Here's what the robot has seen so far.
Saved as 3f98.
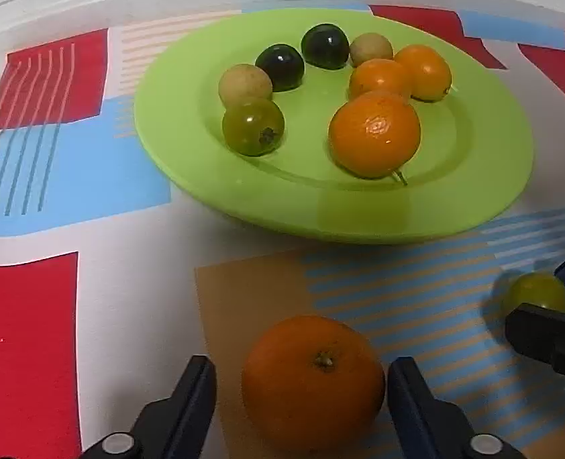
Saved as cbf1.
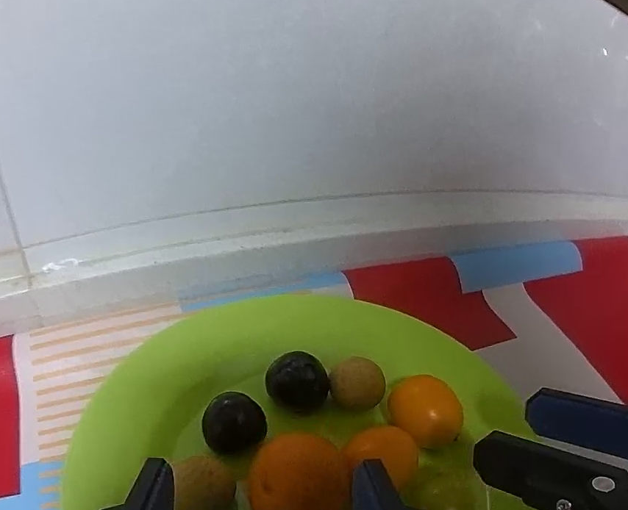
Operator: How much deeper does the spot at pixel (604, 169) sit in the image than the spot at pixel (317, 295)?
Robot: 0.112 m behind.
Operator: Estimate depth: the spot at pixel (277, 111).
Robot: Maybe 0.238 m.
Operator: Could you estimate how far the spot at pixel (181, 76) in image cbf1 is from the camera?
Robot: The spot at pixel (181, 76) in image cbf1 sits about 0.207 m away.
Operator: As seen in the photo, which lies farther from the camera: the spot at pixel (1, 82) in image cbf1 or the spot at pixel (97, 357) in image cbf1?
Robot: The spot at pixel (97, 357) in image cbf1, it's more distant.
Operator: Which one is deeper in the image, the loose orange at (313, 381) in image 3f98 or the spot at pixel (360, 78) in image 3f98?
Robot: My answer is the spot at pixel (360, 78) in image 3f98.
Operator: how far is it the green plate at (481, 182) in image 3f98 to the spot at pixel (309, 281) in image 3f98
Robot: Best guess: 0.094 m.
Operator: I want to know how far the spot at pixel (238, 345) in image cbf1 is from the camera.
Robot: Looks like 0.228 m.
